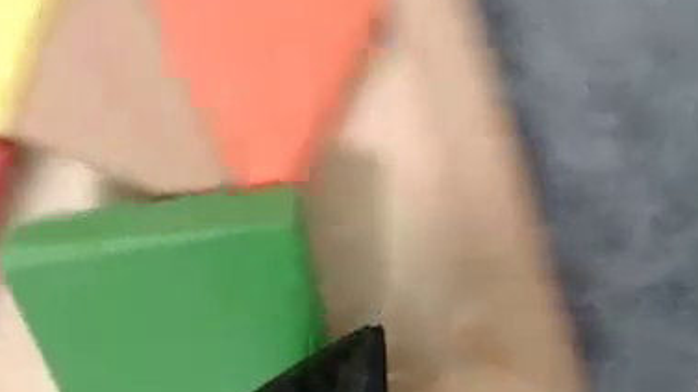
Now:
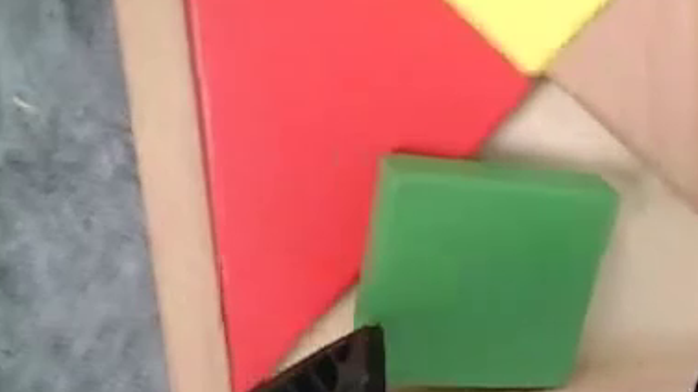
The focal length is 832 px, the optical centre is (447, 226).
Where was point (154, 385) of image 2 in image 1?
out of view
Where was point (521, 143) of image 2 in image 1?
[56, 208]
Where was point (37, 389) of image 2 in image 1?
out of view
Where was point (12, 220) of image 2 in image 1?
out of view
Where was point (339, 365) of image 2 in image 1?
on the gripper
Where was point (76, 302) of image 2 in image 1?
out of view
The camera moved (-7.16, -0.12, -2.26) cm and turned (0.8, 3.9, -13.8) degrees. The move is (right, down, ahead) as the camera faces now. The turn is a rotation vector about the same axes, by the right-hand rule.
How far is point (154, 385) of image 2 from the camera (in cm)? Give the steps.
Same point in image 1: out of view, so can't triangulate
Estimated depth: about 14.2 cm
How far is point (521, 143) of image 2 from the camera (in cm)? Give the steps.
Same point in image 1: (56, 208)
Lens distortion: small
Without the rotation = (56, 208) rotated by (-0.8, -3.9, 13.8) degrees = (0, 116)
Disparity in x = 0 - 521 = -521 px
Pixels from centre = 0 - 447 = -447 px
Depth = (focal length * move right - pixels from centre * move ahead) / disparity = (832 * (-7.16) - (-447) * (-2.26)) / (-521) = (-5957.12 - 1010.22) / (-521) = -6967.34 / (-521) = 13.4 cm
